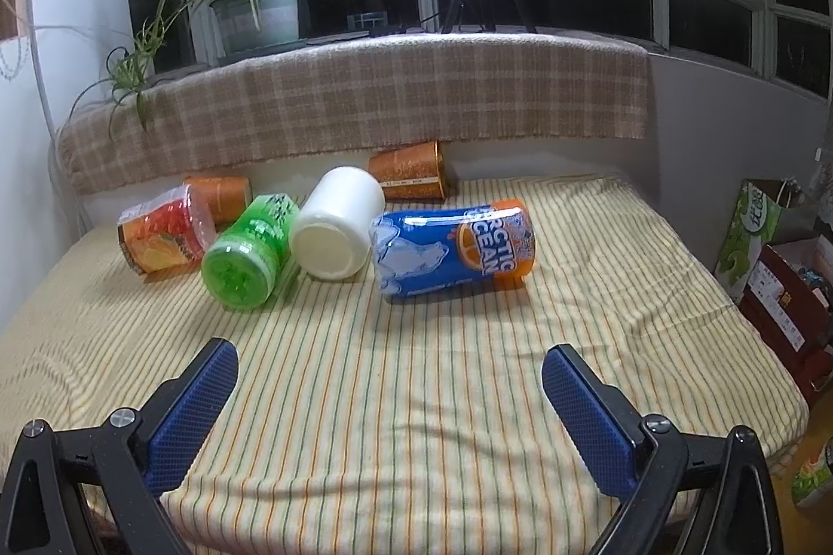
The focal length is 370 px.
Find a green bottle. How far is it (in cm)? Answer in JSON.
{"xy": [242, 265], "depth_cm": 27.8}
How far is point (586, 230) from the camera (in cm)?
34.5
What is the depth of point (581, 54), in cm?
37.1
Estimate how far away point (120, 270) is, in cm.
37.8
